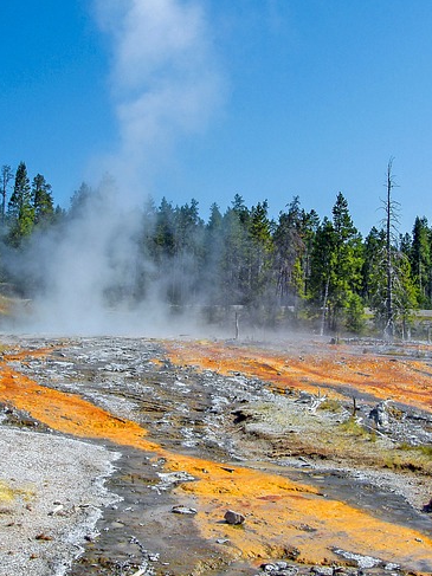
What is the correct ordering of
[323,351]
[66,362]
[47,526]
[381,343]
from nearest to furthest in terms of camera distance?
[47,526]
[66,362]
[323,351]
[381,343]

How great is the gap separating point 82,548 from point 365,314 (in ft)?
208

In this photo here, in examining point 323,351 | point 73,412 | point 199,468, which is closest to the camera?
point 199,468

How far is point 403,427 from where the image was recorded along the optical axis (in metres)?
17.0

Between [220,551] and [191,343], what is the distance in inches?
1174

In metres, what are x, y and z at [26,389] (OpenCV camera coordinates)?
(-5.60, 3.02, 18.75)

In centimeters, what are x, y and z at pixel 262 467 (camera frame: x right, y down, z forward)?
(91, 357, 1230)

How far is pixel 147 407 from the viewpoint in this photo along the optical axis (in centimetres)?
1808

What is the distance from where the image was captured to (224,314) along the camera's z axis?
65.2m

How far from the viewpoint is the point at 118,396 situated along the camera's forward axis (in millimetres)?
19313

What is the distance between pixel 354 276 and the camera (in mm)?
59997

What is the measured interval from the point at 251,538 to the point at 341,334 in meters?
50.6

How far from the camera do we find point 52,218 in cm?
8035

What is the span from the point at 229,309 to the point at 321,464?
2050 inches

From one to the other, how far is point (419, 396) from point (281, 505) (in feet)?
45.8

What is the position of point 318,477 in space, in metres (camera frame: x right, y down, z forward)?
(1.96, 3.61, 11.75)

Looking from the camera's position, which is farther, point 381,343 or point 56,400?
point 381,343

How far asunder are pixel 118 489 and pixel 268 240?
5951 centimetres

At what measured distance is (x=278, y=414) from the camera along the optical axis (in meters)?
17.0

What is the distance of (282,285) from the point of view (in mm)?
69413

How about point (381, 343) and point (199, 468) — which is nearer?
point (199, 468)

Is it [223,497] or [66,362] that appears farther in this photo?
[66,362]

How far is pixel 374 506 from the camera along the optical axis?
1001 centimetres
